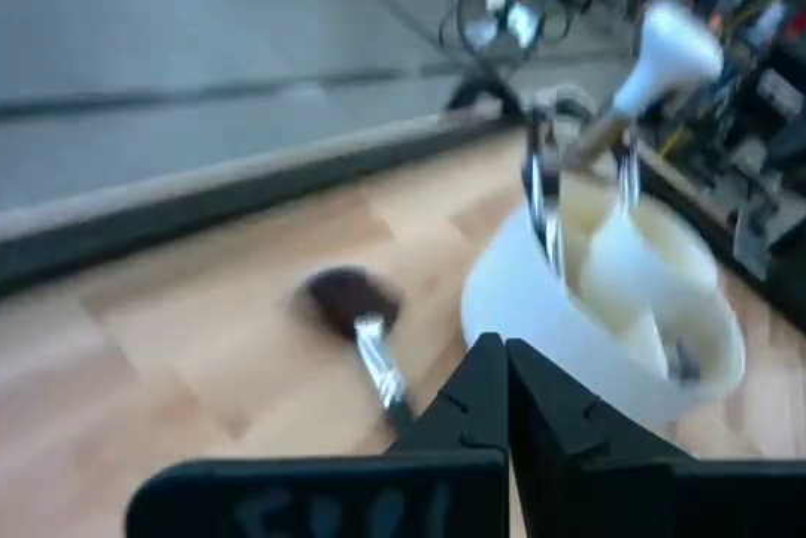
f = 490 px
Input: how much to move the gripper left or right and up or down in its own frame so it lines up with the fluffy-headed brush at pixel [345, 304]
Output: left by 76 millimeters; down by 51 millimeters
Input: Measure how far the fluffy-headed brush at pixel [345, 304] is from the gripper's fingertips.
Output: 173 millimeters
